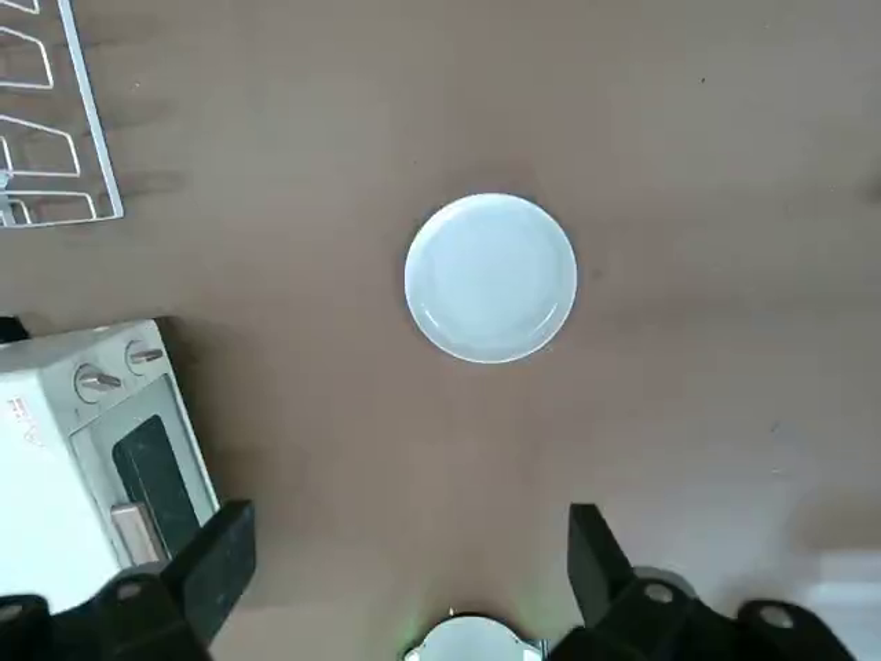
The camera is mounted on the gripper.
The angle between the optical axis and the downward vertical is 16 degrees.
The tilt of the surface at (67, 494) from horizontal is 2 degrees.
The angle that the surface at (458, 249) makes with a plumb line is 88 degrees.
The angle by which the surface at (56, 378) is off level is 90 degrees.
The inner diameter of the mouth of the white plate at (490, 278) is 0.169 m.
